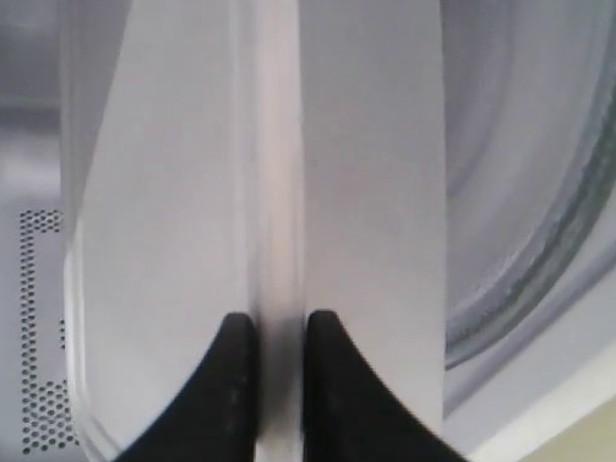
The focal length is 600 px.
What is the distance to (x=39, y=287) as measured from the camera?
1.074 feet

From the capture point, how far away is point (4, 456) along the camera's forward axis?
0.899ft

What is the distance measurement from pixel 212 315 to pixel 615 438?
0.463 feet

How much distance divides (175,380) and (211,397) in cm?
10.5

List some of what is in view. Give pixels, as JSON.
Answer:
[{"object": "glass turntable", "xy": [550, 233]}]

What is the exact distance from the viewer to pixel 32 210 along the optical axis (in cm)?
34.2

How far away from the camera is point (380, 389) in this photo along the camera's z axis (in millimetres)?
89

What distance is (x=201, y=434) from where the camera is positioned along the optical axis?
76 mm

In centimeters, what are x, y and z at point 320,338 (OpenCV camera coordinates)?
(0.2, 1.8, 10.4)

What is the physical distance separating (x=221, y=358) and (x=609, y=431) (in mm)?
166

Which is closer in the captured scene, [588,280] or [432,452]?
[432,452]

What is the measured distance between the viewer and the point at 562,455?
227 millimetres

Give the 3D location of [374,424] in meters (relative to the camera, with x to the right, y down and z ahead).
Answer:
(0.008, 0.025, 0.080)

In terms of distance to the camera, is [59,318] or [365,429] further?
[59,318]

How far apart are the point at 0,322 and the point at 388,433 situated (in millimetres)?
293

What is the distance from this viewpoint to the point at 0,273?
32.5cm

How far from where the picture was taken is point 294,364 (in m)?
0.109
